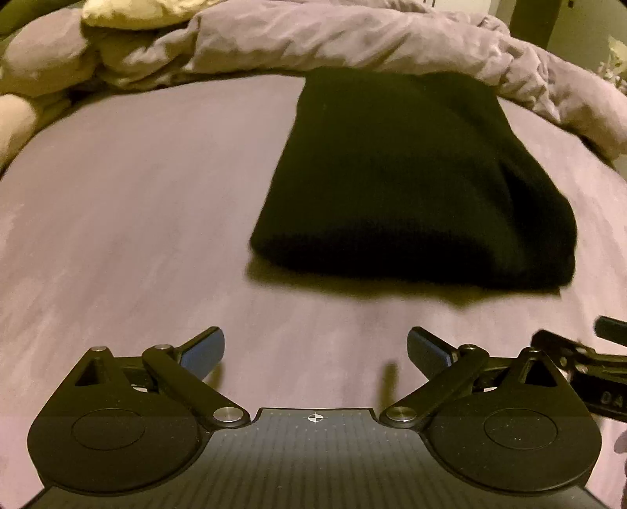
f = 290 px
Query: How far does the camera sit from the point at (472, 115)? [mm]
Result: Around 236mm.
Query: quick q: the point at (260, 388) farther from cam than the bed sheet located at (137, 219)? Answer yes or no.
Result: No.
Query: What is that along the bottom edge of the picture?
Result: A two-fingered gripper
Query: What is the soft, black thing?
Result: A folded piece of dark fabric, perhaps a sweater
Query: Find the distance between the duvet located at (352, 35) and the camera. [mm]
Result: Around 401mm.
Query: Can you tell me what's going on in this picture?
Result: A two-fingered gripper faces a bed with a pinkish-purple sheet, where a folded dark fabric item lies in front of bunched-up bedding.
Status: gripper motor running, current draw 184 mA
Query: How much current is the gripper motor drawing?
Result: The gripper motor is drawing 184 mA.
